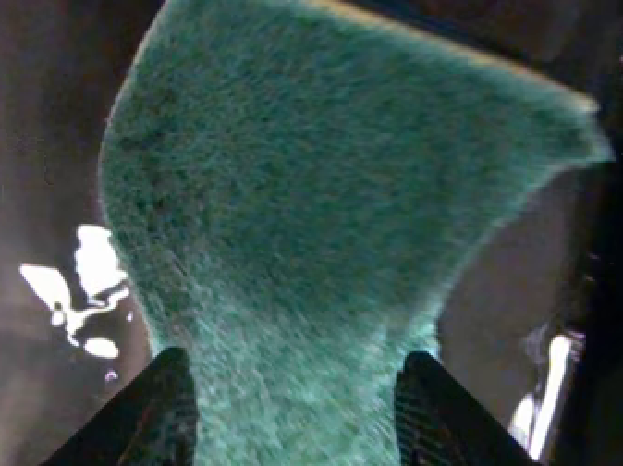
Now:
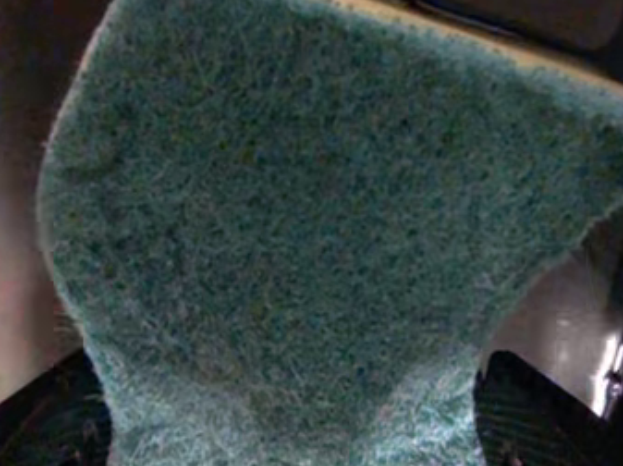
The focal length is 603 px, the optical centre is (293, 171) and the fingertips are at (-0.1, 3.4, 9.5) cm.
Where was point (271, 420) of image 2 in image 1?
[279, 361]
